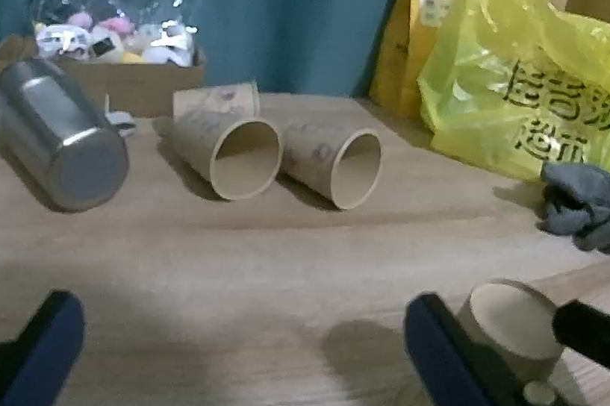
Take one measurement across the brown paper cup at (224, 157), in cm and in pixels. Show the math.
True size ≈ 7.3 cm
Edge pixels: (220, 196), (229, 112)
Size in pixels = √((229 - 220)² + (196 - 112)²) = 84 px
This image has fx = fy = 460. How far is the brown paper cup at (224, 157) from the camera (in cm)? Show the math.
Distance = focal length · true size / size in pixels = 460 · 7.3 / 84 = 40.0 cm
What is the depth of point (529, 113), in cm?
50.6
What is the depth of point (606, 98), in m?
0.455
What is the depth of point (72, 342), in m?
0.101
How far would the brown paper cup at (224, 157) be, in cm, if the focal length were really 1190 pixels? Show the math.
Distance = focal length · true size / size in pixels = 1190 · 7.3 / 84 = 103.4 cm
